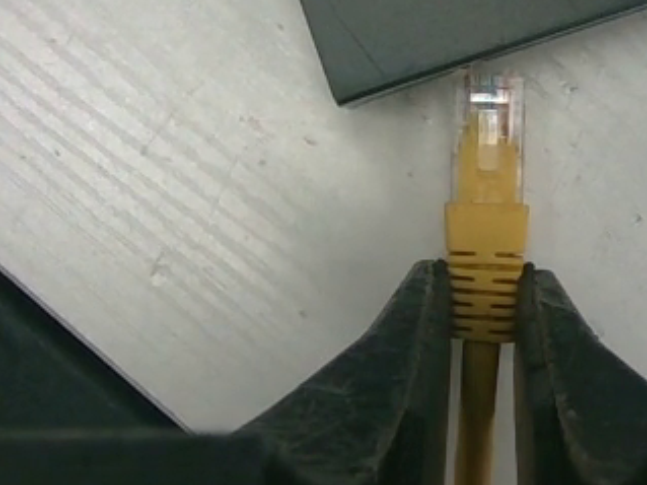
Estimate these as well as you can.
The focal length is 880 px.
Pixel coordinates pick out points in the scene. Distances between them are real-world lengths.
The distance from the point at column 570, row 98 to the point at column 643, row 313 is 4 cm.
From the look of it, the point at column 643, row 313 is 15 cm from the camera.
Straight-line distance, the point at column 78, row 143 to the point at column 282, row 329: 5 cm.
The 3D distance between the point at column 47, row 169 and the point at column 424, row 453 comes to 10 cm.
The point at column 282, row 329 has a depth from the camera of 16 cm.
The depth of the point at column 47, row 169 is 16 cm.
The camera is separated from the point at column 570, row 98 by 15 cm.
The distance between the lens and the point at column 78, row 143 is 16 cm.
